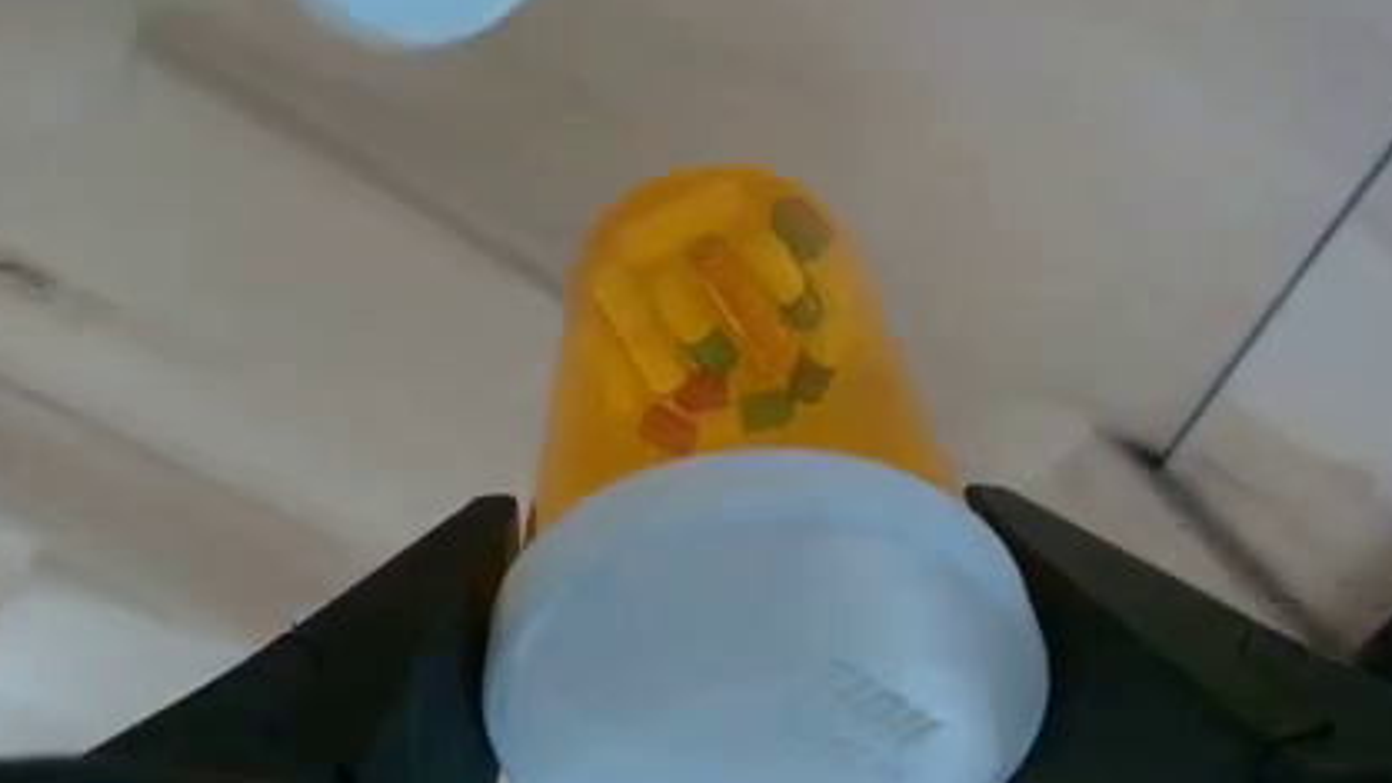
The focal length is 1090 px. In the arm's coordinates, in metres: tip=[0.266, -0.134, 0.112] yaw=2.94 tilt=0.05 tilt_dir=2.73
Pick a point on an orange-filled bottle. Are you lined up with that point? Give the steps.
Orange-filled bottle: at (767, 671)
Going straight down, the gripper lands at: (730, 538)
Gap right in the image ≈ -0.001 m
Gap up in the image ≈ 0.004 m
Image right, in the arm's axes = (cos(yaw), sin(yaw)) = (cos(2.94), sin(2.94)) = (-0.980, 0.200)
Image up, in the arm's axes = (-sin(yaw), cos(yaw)) = (-0.200, -0.980)
Move = gap right · image right + gap up · image up = -0.001 · (-0.980, 0.200) + 0.004 · (-0.200, -0.980) = (0.000, -0.004) m
Goal = tip + move = (0.266, -0.134) + (0.000, -0.004) = (0.266, -0.138) m
Length of the move = √(0.000² + (-0.004)²) = 0.004 m
Lined up (within 0.02 m)? 0.004 < 0.02, so yes
